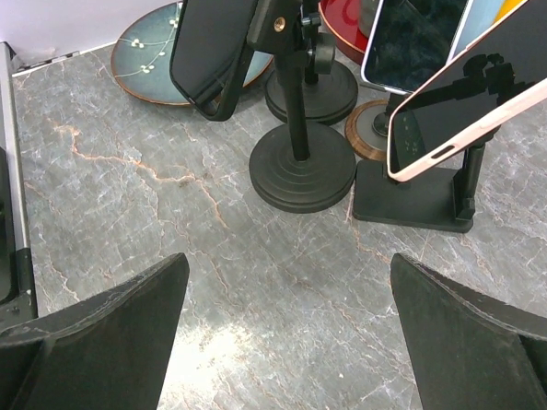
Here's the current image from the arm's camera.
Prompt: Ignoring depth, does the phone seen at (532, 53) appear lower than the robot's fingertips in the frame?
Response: no

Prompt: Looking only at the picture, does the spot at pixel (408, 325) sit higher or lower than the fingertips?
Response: lower

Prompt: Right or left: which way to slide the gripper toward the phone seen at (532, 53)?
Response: right

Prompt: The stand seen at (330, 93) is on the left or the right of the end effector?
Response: right

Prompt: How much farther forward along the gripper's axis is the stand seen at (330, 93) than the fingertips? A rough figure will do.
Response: 0.30 meters

